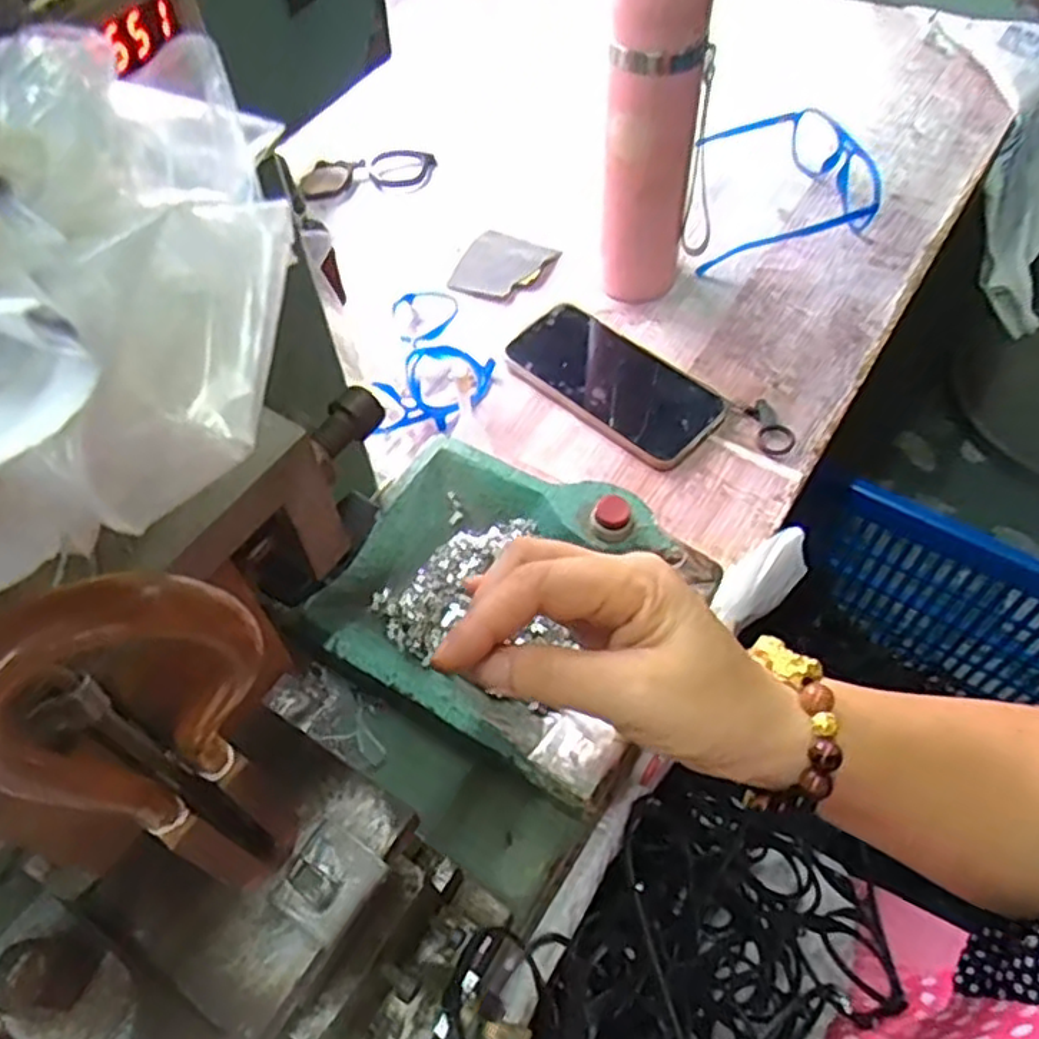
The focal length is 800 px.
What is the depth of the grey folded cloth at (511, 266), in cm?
66.9
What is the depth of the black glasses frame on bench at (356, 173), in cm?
75.6
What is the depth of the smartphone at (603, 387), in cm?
58.8
